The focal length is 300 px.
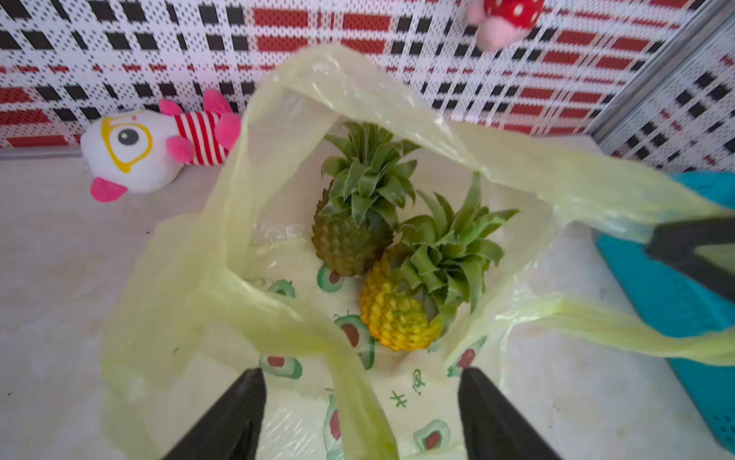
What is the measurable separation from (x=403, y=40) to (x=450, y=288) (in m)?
0.37

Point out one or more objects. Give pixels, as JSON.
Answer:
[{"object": "strap", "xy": [358, 395]}]

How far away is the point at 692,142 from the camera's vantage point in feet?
1.79

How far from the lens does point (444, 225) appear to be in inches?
8.74

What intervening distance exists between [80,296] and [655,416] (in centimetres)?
70.0

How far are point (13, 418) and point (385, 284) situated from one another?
0.37 meters

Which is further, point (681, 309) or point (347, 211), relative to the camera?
point (681, 309)

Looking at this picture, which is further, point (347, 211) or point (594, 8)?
point (594, 8)

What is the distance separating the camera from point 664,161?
1.931ft

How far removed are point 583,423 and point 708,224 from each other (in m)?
0.33

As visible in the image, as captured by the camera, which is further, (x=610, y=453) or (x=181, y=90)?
(x=181, y=90)

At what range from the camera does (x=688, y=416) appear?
15.55 inches

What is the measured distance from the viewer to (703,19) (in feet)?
1.60

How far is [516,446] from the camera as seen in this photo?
0.07 metres

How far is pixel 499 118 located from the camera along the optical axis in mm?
620

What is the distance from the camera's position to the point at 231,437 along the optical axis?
0.07 m

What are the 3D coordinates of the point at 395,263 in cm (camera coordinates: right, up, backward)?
(2.5, -2.8, -26.9)

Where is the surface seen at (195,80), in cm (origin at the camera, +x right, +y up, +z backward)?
(-24.9, 20.2, -41.3)
